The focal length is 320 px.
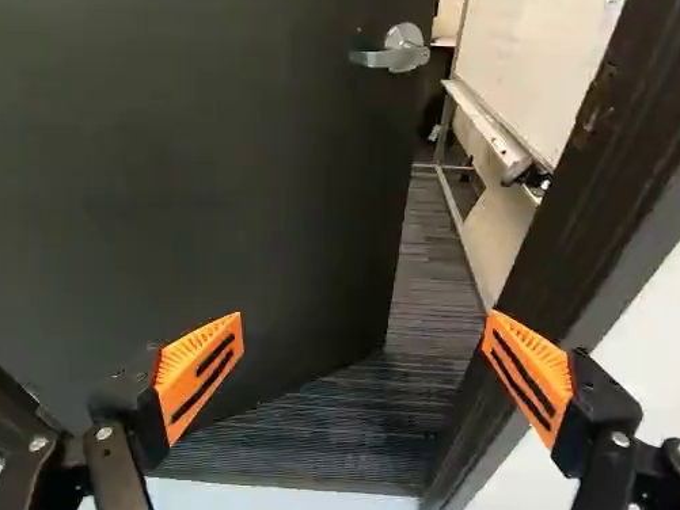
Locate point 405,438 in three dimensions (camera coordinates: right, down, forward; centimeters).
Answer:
(20.2, 56.8, 101.0)

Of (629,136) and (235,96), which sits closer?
(629,136)

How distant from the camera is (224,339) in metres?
0.173

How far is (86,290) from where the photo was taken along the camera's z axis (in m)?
0.671

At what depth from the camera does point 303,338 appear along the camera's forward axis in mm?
1017

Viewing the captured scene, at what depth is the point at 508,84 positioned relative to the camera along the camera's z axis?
115.4 cm

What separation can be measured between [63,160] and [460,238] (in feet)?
5.132

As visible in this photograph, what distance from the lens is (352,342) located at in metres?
1.148

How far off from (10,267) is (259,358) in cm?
59.9

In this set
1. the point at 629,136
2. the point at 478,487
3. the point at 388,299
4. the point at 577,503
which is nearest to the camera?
the point at 577,503

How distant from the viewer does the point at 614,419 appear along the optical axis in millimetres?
106

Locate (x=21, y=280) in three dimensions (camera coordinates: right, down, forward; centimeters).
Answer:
(-57.7, 4.4, 60.5)

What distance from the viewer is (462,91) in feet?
5.422

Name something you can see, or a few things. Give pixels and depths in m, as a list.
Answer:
- whiteboard (547,27): 0.906 m

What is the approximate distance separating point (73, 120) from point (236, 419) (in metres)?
0.918

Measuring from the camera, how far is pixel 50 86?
1.521 feet

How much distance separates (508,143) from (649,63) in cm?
97.3

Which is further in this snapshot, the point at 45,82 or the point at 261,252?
the point at 261,252
